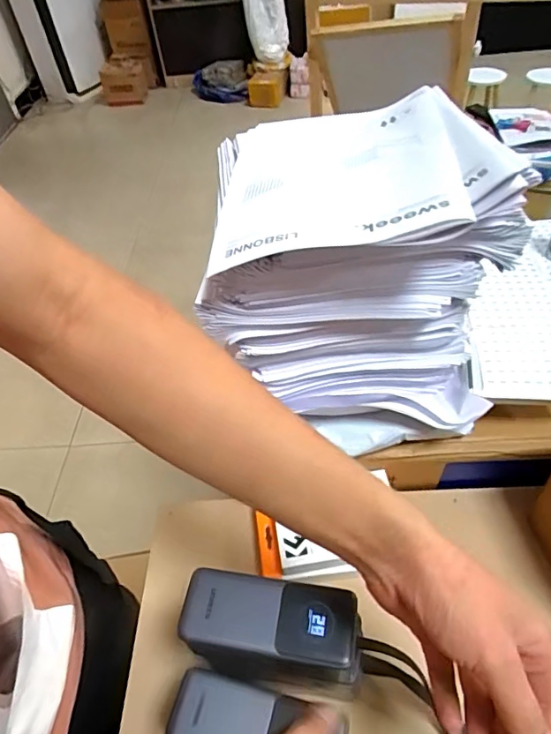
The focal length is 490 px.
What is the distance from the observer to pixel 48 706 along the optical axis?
35.3 cm

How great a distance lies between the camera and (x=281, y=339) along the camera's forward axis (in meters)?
0.475

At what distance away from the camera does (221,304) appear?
17.68 inches

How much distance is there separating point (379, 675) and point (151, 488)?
133.1 cm

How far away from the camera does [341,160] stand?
0.526 meters

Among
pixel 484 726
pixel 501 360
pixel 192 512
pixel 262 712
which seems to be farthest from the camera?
pixel 192 512

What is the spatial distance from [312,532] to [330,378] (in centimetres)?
25.6

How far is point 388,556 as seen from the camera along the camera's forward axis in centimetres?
27.0

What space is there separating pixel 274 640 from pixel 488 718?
0.473 feet

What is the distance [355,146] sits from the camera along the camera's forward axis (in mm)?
532

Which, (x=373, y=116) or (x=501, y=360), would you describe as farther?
(x=373, y=116)

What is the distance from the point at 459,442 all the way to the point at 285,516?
0.328m

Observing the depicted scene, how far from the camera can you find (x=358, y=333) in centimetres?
47.7

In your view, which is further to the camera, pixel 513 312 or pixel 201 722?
pixel 513 312

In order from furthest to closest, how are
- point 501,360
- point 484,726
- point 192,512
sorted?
point 192,512, point 501,360, point 484,726

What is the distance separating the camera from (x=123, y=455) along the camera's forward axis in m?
1.699

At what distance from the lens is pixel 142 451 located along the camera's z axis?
1713mm

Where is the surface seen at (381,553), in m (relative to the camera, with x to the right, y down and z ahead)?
(0.059, 0.103, 0.271)

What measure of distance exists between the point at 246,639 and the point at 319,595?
0.061 meters

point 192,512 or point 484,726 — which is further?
point 192,512

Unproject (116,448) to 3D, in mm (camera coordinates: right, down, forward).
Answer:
(-552, 283, 1702)

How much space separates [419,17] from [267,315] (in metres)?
1.373

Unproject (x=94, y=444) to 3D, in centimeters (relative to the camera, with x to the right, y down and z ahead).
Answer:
(-62.1, 26.4, 168.2)
